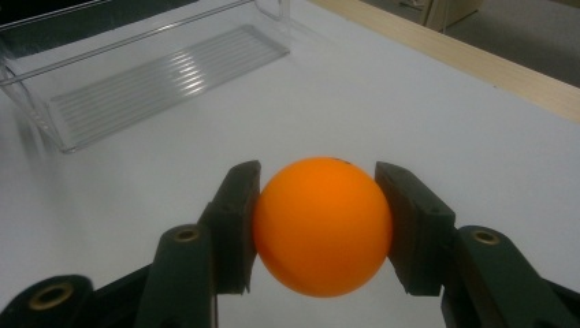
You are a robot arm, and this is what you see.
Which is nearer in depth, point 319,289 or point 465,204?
point 319,289
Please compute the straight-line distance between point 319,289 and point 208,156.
197 millimeters
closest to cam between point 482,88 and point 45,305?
point 45,305
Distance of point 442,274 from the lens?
70 millimeters
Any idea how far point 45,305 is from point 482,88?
360 millimeters
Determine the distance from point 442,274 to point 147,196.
213 millimeters
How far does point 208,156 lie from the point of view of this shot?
251 millimeters
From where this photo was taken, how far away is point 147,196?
226 millimeters
